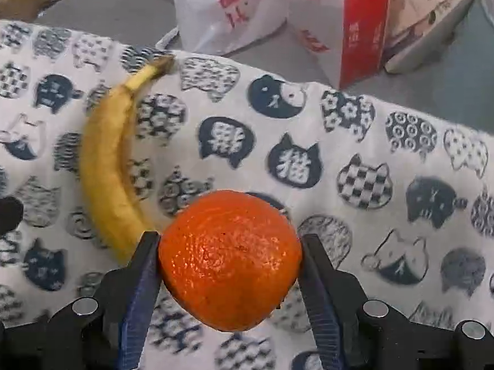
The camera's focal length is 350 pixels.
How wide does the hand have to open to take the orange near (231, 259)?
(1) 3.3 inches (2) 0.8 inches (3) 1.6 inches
3
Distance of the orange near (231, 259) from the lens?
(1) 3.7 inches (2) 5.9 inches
1
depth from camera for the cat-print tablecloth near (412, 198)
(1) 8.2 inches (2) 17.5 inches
1
